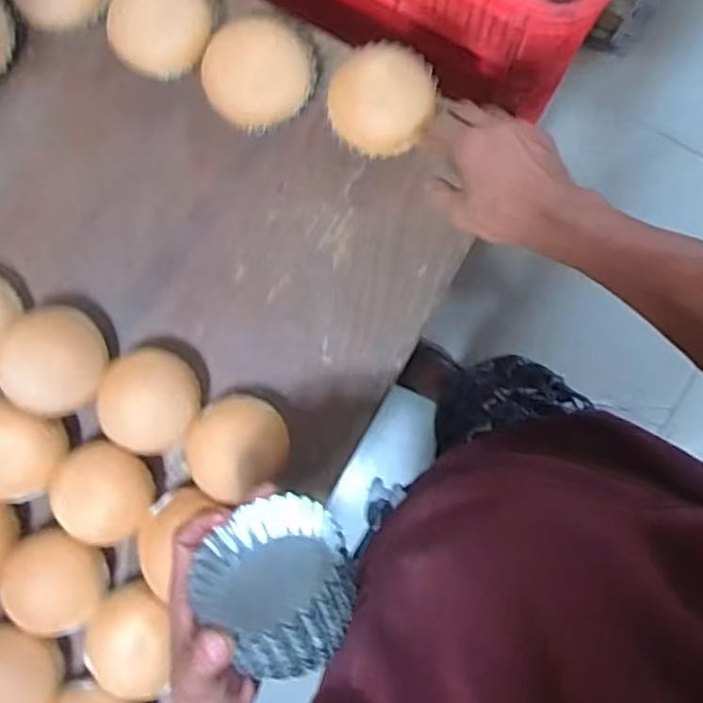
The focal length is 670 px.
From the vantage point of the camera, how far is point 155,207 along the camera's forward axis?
0.644 metres

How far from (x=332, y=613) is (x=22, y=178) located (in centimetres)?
50.2

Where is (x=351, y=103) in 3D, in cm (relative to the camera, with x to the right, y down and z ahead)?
(0.0, -21.8, 59.2)

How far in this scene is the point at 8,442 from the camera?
1.987 ft

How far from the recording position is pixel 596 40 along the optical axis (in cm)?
122.5

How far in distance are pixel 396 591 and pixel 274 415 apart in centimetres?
24.3

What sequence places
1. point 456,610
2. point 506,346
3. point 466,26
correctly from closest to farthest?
point 456,610, point 466,26, point 506,346

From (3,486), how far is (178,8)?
0.459m

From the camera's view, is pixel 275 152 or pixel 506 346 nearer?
pixel 275 152

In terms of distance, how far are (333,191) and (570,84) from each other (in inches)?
33.54

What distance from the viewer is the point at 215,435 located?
0.589 m

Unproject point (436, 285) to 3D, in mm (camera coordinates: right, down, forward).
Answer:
(79, -62, 628)

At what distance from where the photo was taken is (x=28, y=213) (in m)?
0.646

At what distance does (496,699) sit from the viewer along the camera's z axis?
10.60 inches

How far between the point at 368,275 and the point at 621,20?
902 mm

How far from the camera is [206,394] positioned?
642 millimetres

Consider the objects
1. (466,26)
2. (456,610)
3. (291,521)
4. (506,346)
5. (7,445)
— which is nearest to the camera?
(456,610)

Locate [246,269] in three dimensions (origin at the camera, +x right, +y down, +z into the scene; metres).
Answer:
(-0.099, -0.078, 0.637)

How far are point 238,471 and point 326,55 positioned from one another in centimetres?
39.4

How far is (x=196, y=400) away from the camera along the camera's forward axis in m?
0.639

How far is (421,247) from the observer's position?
62.6 centimetres

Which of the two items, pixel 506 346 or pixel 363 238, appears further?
pixel 506 346

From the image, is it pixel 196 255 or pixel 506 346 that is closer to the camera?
pixel 196 255
